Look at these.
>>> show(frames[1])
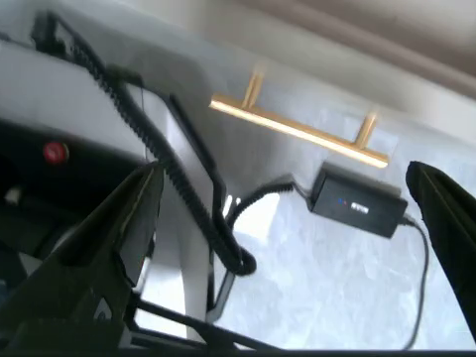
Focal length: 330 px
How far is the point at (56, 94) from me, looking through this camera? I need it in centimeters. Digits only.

43.9

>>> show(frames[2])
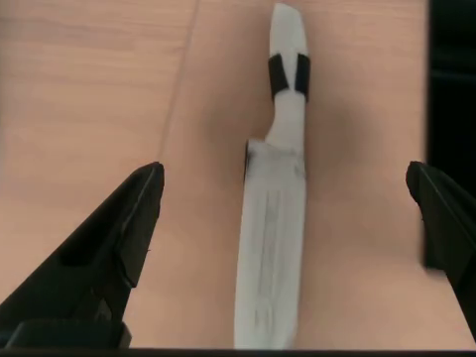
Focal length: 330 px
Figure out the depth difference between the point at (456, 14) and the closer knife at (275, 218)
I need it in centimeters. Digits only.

4.5

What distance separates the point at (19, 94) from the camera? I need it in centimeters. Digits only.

29.9

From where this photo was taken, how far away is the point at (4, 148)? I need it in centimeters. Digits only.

28.3

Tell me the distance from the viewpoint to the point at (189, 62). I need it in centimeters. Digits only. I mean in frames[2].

29.0

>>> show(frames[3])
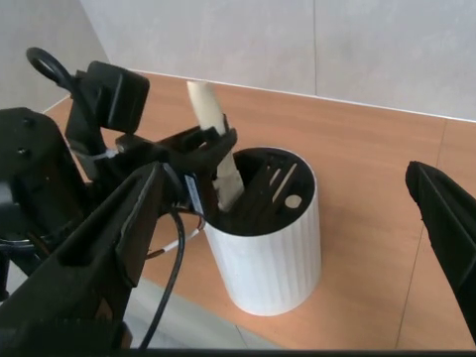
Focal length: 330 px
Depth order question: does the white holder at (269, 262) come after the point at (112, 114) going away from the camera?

Yes.

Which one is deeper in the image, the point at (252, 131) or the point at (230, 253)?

point at (252, 131)

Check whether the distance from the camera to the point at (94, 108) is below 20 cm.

No.

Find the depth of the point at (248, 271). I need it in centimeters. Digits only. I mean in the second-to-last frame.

22.2

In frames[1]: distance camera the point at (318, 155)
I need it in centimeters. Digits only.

72.1

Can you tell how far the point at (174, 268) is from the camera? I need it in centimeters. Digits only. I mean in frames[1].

51.1

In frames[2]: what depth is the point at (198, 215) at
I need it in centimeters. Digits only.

24.7

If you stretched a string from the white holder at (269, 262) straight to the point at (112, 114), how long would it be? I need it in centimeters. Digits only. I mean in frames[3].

23.1

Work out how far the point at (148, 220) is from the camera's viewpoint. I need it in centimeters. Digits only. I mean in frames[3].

10.5

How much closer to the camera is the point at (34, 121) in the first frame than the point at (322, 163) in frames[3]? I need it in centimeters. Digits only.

24.0

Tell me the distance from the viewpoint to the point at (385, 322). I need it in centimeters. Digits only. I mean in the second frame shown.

21.0

